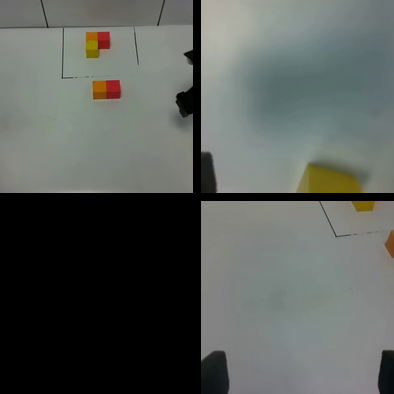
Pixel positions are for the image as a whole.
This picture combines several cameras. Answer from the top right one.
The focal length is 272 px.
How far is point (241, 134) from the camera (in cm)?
19.1
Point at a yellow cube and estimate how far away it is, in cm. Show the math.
Location: (330, 185)
Endpoints: (300, 182), (358, 182)
Size in the image = 358 - 300 = 58 px
Actual size ~ 4.4 cm
Distance = focal length * actual size / size in the image = 272 * 4.4 / 58 = 20.6 cm
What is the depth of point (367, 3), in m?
0.166
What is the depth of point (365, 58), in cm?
17.8
